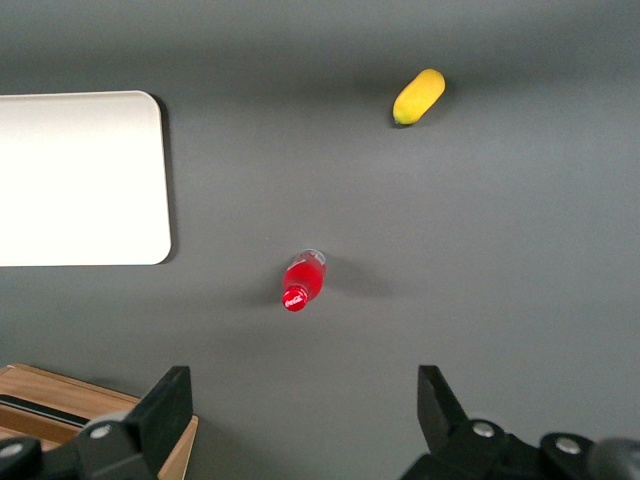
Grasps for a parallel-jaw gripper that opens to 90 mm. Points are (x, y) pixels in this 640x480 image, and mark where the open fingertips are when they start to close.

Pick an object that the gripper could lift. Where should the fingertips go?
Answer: [[400, 83], [432, 114]]

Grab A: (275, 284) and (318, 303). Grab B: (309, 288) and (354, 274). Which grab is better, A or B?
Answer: A

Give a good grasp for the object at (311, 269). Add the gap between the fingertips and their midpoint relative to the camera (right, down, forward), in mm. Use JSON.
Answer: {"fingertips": [[268, 285], [326, 291]], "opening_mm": 68, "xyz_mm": [-32, 57, 455]}

